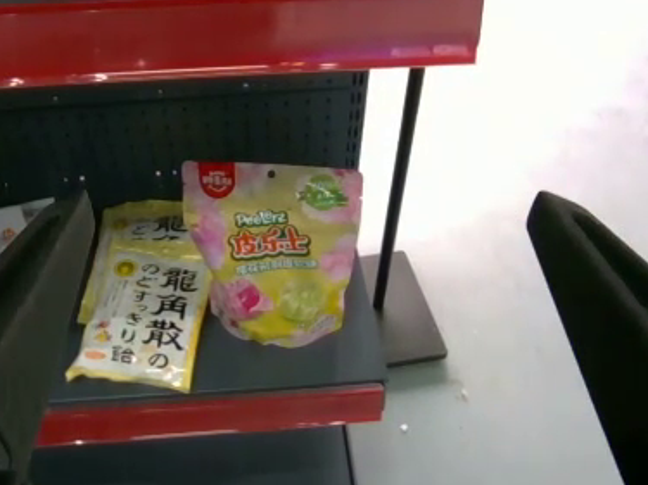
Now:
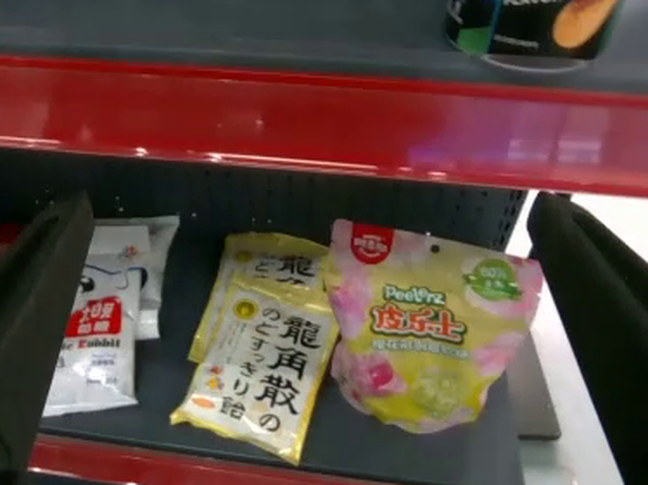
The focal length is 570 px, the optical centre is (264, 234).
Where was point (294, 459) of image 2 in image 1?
[185, 389]
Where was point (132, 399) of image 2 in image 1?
hidden
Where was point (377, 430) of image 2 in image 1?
[257, 351]
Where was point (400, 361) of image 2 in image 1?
[262, 282]
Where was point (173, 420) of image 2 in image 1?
[69, 376]
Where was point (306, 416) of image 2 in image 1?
[192, 350]
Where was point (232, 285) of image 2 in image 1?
[112, 250]
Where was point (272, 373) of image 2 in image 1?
[156, 318]
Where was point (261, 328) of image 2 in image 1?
[142, 282]
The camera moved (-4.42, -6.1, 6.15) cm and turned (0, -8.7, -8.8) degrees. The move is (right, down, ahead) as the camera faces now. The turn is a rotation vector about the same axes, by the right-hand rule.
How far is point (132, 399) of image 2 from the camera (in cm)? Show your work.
In image 1: hidden, so can't triangulate
Estimated depth ≈ 58.4 cm
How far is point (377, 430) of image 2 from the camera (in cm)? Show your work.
In image 1: (257, 351)
Lens distortion: small
With the camera's turn undone = (257, 351) rotated by (0, 8.7, 8.8) degrees = (326, 356)
Parallax in y = 356 - 430 = -74 px
Pixels from centre = 356 - 234 = 122 px
Depth = (focal length · move down - pixels from centre · move ahead) / parallax = (570 · (-6.1) - 122 · 6.15) / (-74) = (-3477 - 750.3) / (-74) = -4227.3 / (-74) = 57.1 cm
